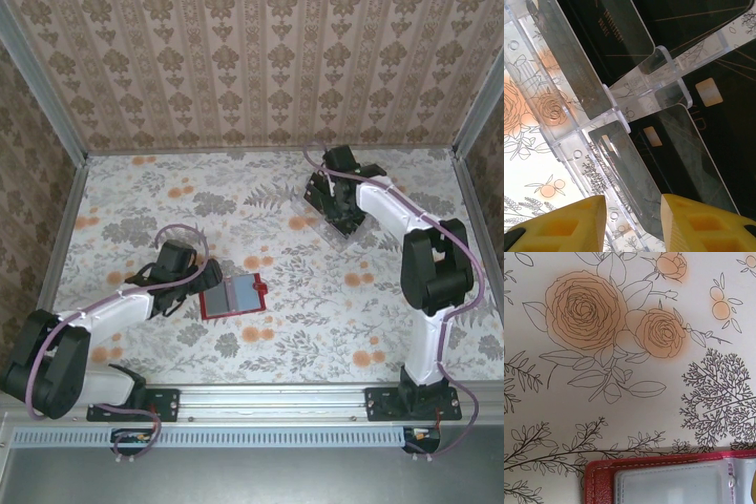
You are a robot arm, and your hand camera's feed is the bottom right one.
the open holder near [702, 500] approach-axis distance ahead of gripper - 0.032 meters
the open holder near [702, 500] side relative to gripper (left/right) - Right
